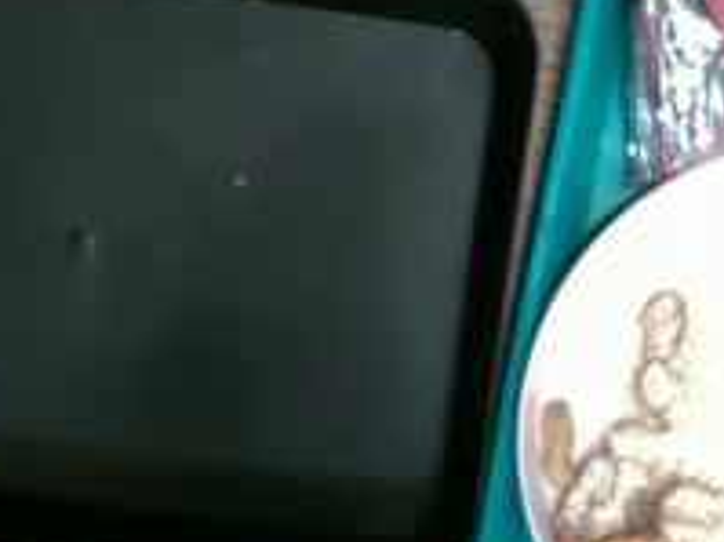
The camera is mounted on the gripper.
From the viewpoint of this shot, is the point at [372, 216] under 20 cm away? Reply YES or NO.
=> NO
Depth reading at the point at [63, 263]?
=> Around 39.1 cm.
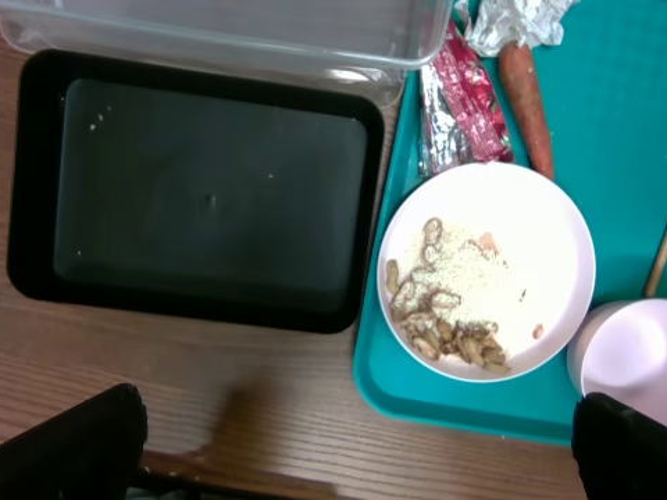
From the viewpoint of this shot, is the point at [555, 195] under 20 cm away? Reply YES or NO.
=> NO
Depth reading at the point at [270, 110]?
=> Around 37.7 cm.
